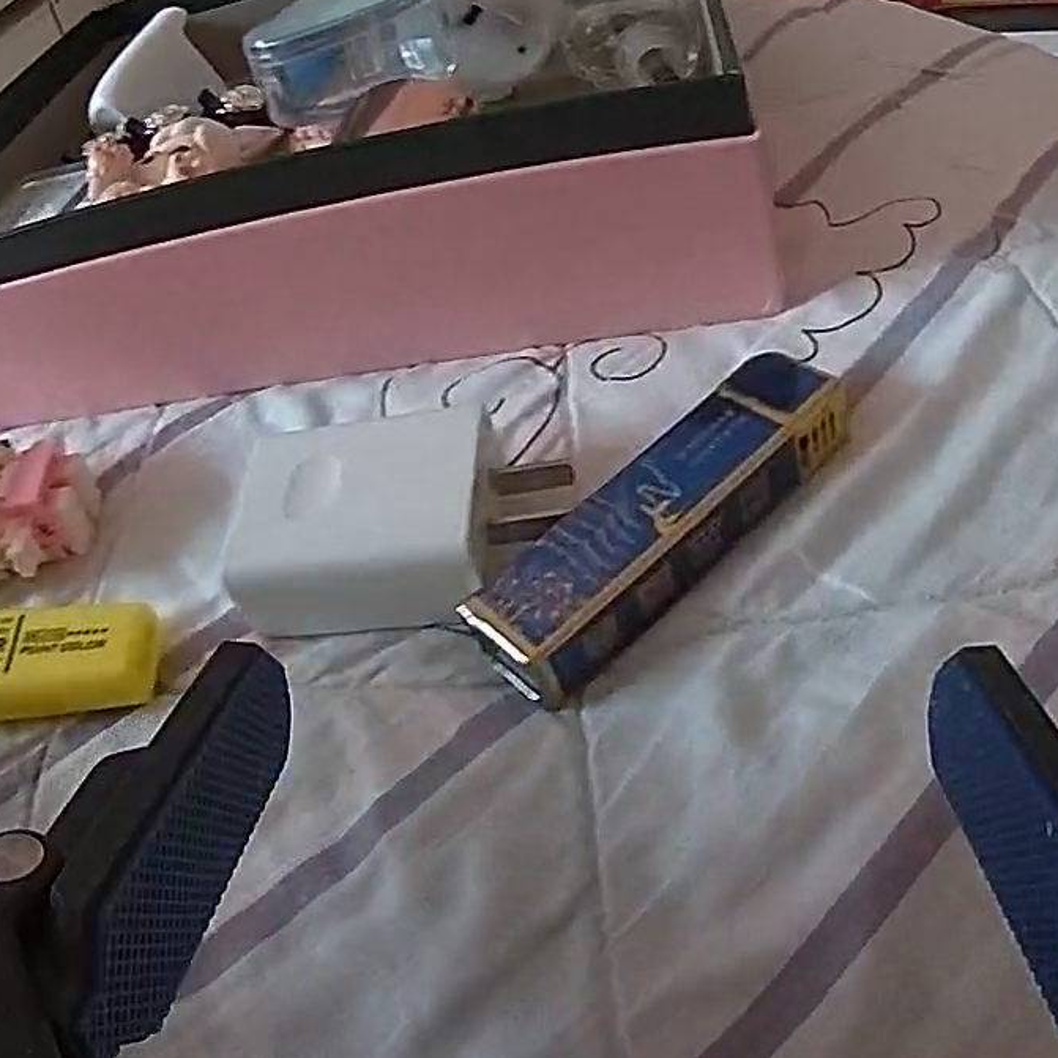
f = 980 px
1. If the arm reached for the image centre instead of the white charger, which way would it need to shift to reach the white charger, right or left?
left
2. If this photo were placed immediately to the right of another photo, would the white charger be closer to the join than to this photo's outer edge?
yes
